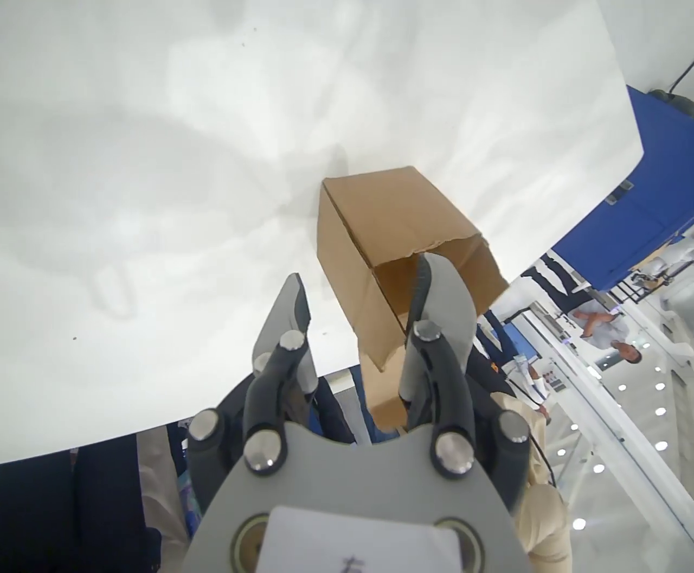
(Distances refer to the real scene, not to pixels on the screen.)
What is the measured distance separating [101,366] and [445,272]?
280mm

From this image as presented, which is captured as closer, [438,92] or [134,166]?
[134,166]

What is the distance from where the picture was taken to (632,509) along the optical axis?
10.301ft

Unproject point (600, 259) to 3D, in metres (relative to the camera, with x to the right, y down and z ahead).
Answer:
(0.929, -0.043, 0.998)

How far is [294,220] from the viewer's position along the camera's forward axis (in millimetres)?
182

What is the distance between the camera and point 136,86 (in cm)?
9.1

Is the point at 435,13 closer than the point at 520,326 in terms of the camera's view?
Yes

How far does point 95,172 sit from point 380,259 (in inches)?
5.38

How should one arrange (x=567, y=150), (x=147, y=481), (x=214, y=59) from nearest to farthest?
(x=214, y=59)
(x=567, y=150)
(x=147, y=481)

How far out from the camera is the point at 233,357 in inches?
11.46

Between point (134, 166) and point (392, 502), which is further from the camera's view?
point (134, 166)

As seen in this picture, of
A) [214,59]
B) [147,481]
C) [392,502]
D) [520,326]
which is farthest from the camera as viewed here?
[520,326]

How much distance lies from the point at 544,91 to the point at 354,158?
163 mm

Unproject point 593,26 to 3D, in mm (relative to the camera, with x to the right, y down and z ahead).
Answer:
(163, -173, 169)

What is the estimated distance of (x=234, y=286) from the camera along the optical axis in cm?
20.3

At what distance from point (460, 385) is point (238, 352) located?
0.916 feet

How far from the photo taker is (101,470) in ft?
2.070

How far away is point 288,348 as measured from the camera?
83mm

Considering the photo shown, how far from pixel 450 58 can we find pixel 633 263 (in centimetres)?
123.2

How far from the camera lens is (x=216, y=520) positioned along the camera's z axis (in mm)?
47

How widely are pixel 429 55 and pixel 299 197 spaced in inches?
4.20

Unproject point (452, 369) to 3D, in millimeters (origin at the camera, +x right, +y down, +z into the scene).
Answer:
(27, 28, 75)

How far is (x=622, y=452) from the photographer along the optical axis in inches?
126.27
